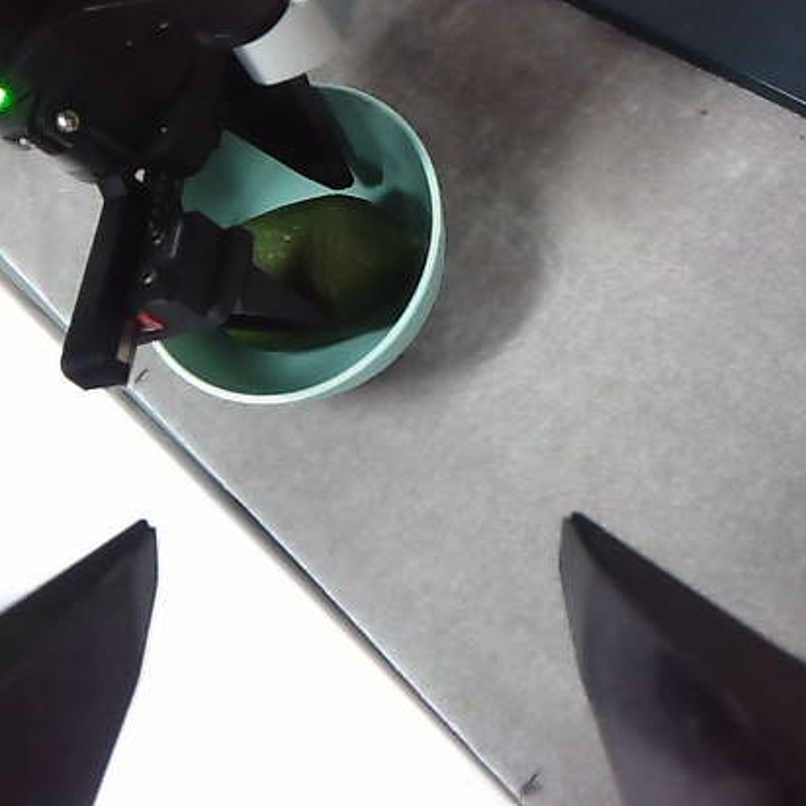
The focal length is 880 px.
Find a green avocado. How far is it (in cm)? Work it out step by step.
Position in the image: (337, 249)
Endpoints: (325, 196), (325, 343)
Apparent size = 343 - 196 = 147 px
Real size ~ 5.5 cm
Distance = focal length * real size / apparent size = 880 * 5.5 / 147 = 32.9 cm
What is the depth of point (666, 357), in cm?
30.7
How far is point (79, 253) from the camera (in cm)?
41.1
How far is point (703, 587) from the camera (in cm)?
28.5
